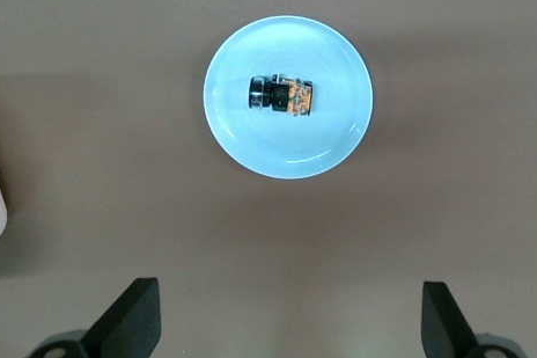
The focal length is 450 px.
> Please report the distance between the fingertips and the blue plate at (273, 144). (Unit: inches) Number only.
14.2
